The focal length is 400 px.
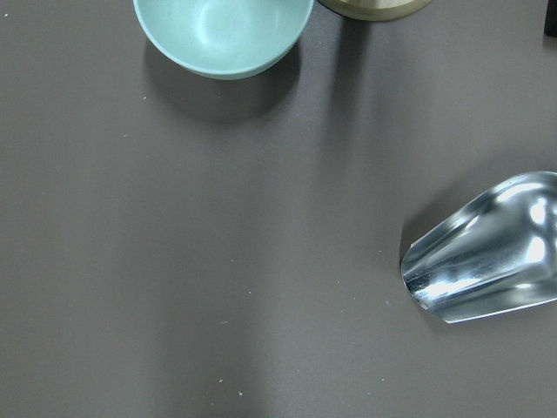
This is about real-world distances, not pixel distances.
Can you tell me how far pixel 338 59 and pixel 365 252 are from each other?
6.57 inches

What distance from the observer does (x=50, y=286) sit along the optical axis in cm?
34.0

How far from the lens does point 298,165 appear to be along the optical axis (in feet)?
1.13

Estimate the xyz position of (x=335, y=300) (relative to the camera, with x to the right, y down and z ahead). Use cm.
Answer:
(4.7, 7.8, 33.7)

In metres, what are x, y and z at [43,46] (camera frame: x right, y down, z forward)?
(-0.207, -0.141, 0.352)

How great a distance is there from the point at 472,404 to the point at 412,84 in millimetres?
272

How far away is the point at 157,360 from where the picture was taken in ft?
1.10

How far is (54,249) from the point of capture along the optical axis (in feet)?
1.12

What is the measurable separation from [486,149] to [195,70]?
0.25 meters

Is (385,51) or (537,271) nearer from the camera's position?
(537,271)

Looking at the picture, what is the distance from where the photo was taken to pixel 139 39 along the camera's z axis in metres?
0.35

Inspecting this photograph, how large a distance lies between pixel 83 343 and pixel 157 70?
24.0 centimetres

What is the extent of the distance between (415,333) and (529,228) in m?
0.12

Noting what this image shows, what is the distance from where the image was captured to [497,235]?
310 millimetres

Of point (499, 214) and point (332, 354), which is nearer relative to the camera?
point (499, 214)

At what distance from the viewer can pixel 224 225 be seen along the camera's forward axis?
341 millimetres

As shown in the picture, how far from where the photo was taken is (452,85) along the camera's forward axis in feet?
1.13

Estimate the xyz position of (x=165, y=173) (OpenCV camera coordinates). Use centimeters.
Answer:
(-9.7, -2.9, 34.4)

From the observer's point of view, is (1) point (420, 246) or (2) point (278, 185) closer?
(1) point (420, 246)

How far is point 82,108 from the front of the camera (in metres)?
0.35

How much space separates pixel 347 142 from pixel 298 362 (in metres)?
0.19
